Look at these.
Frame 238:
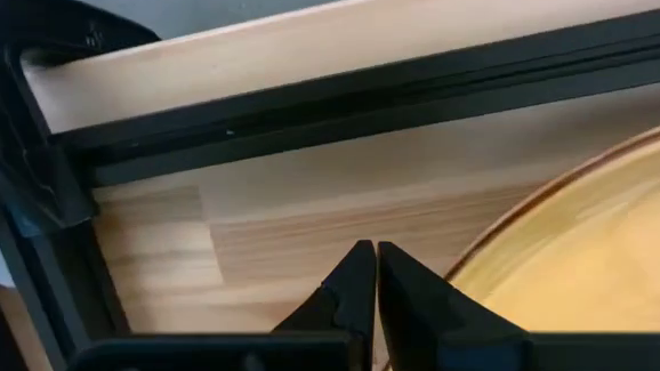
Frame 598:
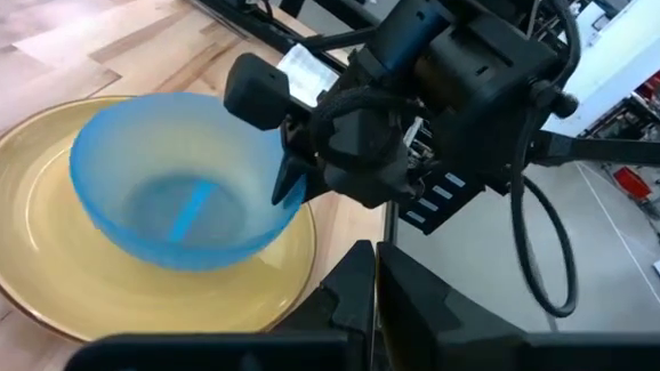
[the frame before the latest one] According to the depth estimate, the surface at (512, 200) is 6 inches from the camera.
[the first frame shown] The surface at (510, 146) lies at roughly 5 inches from the camera.
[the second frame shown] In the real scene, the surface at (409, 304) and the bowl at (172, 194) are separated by 14 inches, point to point.
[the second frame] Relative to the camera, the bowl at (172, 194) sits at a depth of 14 inches.
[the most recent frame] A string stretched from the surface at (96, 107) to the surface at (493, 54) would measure 14 inches.
